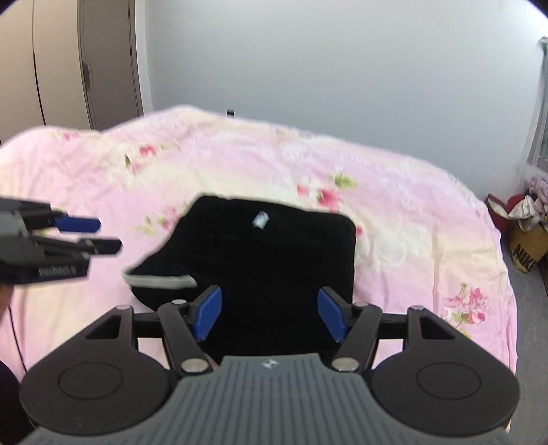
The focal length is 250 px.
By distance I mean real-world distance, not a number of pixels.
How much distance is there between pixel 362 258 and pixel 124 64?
320.5 cm

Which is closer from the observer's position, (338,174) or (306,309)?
(306,309)

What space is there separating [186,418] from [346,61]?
6.408 feet

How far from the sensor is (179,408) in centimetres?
4.1

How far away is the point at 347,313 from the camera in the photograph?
9.4 cm

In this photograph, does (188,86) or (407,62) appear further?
(188,86)

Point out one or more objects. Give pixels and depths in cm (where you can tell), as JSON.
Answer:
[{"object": "Nike bag", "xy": [527, 254]}, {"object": "wardrobe", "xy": [69, 62]}, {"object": "pants", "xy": [274, 260], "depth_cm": 33.6}]

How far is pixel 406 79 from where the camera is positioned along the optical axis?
132.0 cm

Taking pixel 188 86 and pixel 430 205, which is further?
pixel 188 86

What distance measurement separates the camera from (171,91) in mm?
2409

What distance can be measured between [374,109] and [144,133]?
150.1 cm

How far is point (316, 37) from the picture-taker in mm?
1430

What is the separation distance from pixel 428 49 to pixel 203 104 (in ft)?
6.832

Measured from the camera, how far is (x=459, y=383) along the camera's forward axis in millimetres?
42

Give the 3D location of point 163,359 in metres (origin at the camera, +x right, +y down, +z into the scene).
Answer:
(-0.135, 0.156, 0.267)

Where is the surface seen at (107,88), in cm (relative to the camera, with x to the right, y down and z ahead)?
(-188.0, -164.2, 211.1)

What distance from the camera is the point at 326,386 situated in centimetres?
4.9

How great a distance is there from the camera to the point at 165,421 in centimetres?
3.7
